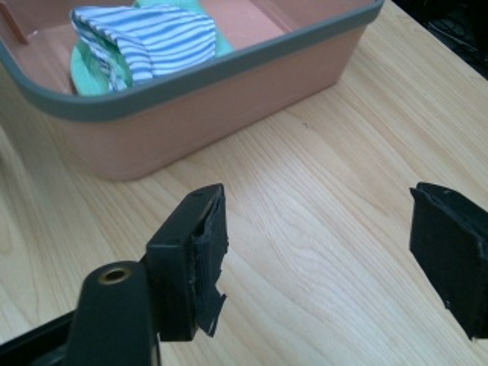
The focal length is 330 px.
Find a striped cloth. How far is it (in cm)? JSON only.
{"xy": [162, 35], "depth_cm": 27.3}
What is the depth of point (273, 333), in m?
0.20
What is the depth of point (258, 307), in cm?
21.0
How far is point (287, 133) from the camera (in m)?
0.29
